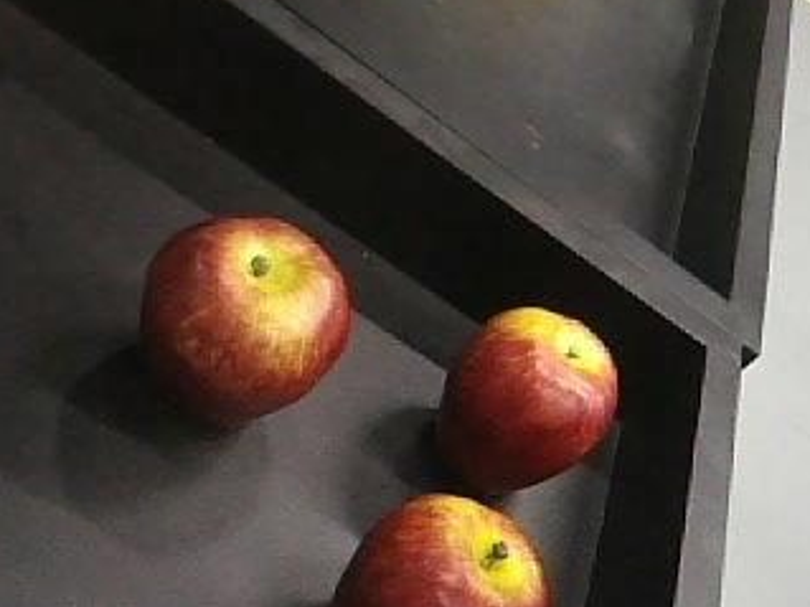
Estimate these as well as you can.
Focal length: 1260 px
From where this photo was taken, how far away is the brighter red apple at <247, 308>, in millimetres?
471
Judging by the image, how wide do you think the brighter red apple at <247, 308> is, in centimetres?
7.9
